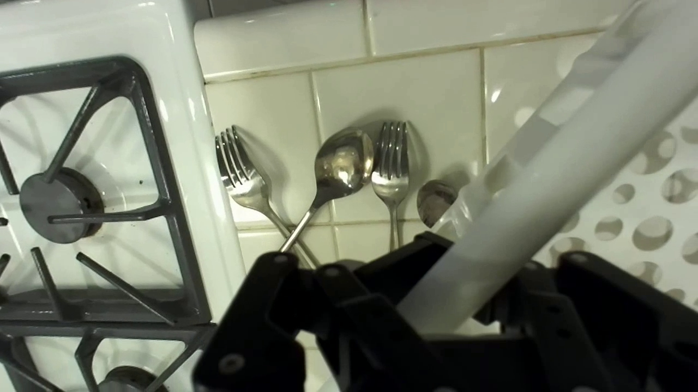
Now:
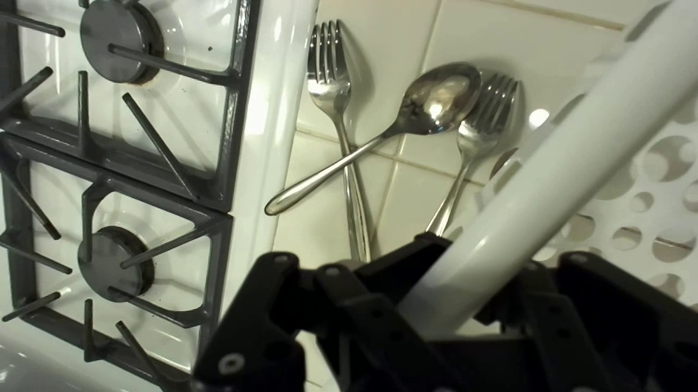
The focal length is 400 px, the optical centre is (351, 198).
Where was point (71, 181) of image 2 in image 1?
[67, 339]
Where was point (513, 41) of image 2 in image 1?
[386, 90]
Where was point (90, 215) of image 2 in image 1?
[89, 369]
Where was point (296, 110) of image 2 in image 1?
[230, 212]
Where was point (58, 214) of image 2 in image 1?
[64, 372]
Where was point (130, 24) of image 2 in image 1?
[62, 189]
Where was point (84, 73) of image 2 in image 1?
[36, 249]
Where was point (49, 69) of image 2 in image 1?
[6, 256]
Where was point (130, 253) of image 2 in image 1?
[140, 388]
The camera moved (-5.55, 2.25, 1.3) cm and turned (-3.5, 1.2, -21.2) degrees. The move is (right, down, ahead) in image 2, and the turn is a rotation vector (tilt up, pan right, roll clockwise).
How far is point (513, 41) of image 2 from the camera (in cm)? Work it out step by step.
Match in image 1: (386, 90)
Lens distortion: small
With the camera's turn undone = (386, 90) rotated by (3.5, -1.2, 21.2) degrees = (420, 83)
Disparity in x = 420 - 513 = -93 px
Pixels from centre = 420 - 351 = 69 px
Depth = (focal length × move right - pixels from centre × move ahead) / disparity = (400 × (-5.55) - 69 × 1.3) / (-93) = (-2220 - 89.7) / (-93) = -2309.7 / (-93) = 24.8 cm
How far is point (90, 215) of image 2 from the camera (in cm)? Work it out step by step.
Match in image 1: (89, 369)
Lens distortion: small
With the camera's turn undone = (89, 369) rotated by (3.5, -1.2, 21.2) degrees = (42, 237)
Disparity in x = 42 - 90 = -48 px
Pixels from centre = 42 - 351 = -309 px
Depth = (focal length × move right - pixels from centre × move ahead) / disparity = (400 × (-5.55) - (-309) × 1.3) / (-48) = (-2220 - (-401.7)) / (-48) = -1818.3 / (-48) = 37.9 cm
